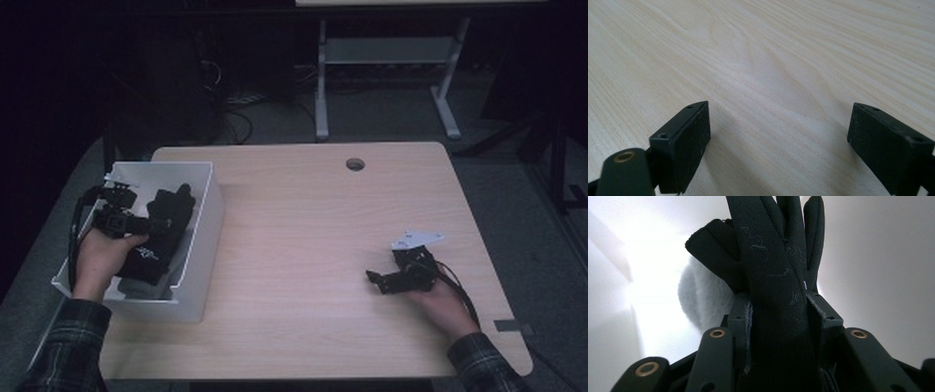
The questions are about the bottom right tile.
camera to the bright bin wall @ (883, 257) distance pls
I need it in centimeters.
25.3 cm.
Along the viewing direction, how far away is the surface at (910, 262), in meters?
0.259 m.
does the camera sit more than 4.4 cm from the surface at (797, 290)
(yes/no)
Yes.
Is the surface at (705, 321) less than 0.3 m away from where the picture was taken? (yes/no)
Yes.
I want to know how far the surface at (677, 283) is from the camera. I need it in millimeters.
199 mm.
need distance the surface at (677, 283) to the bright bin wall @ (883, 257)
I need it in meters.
0.277 m.
